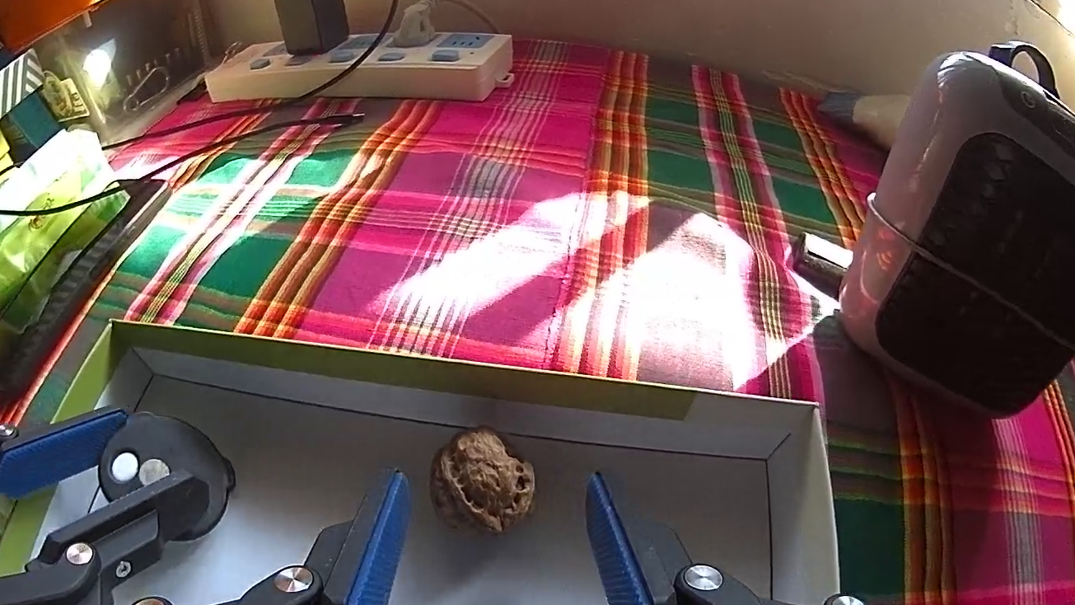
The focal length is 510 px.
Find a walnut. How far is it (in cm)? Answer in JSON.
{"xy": [484, 487], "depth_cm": 12.2}
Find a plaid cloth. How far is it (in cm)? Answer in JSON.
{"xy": [608, 216], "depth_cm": 22.4}
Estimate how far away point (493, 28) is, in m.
0.37
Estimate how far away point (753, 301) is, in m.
0.19
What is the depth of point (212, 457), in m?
0.15
